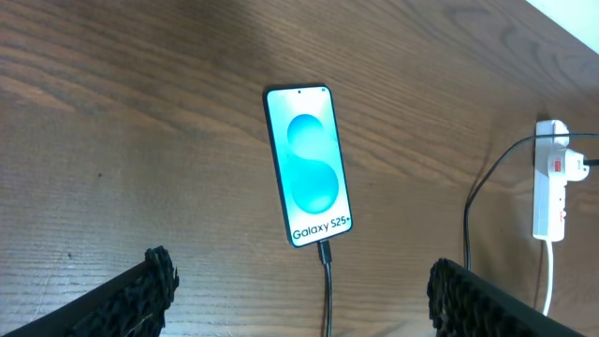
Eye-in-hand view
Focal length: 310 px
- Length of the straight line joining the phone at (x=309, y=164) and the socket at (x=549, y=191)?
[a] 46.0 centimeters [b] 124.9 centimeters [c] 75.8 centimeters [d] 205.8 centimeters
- [a]
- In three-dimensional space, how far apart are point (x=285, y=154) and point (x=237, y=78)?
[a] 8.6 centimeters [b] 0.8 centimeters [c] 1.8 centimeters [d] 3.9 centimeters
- [a]
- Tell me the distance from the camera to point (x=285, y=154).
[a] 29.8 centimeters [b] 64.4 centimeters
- [a]
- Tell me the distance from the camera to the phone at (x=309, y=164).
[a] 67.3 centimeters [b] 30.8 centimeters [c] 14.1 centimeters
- [b]
